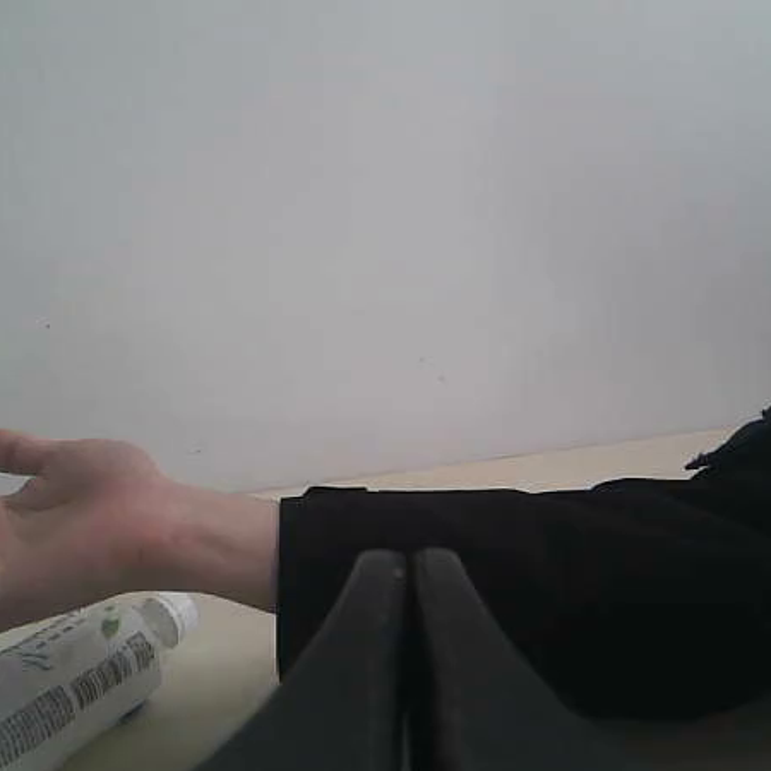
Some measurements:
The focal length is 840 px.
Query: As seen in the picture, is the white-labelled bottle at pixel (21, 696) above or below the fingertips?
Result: below
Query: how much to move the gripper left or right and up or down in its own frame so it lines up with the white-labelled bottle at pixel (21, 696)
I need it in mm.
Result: 181 millimeters left / 212 millimeters down
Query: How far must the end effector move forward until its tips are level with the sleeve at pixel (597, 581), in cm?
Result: about 19.5 centimeters
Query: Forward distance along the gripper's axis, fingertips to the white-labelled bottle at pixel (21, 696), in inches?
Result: about 9.1 inches
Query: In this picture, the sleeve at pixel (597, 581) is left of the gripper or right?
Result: right
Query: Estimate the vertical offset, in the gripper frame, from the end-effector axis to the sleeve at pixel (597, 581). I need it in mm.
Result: 126 millimeters down
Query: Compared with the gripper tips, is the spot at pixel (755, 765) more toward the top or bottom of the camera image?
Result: bottom
